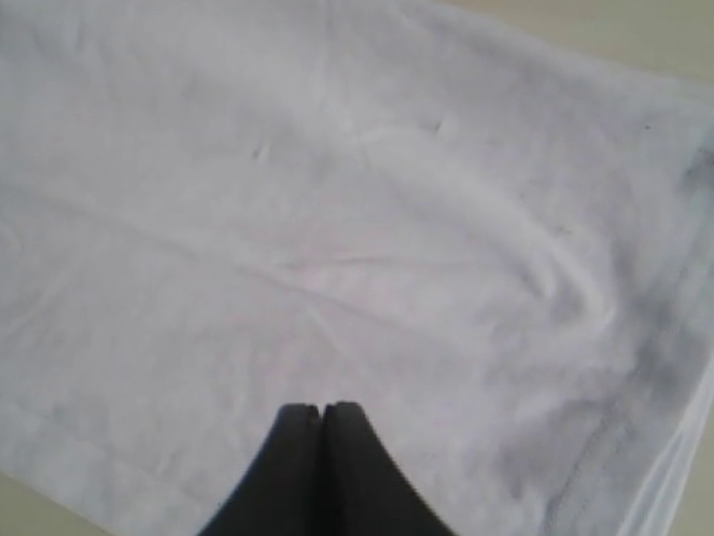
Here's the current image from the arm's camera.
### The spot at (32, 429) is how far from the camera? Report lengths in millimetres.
Close to 284 millimetres.

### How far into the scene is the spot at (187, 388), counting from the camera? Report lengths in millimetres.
Maybe 283 millimetres.

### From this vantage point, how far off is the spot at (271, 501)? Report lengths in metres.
Close to 0.085 metres.

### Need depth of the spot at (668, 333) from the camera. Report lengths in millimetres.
Somewhere near 270 millimetres.

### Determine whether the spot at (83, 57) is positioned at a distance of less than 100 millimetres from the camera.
nope

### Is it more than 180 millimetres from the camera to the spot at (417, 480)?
yep

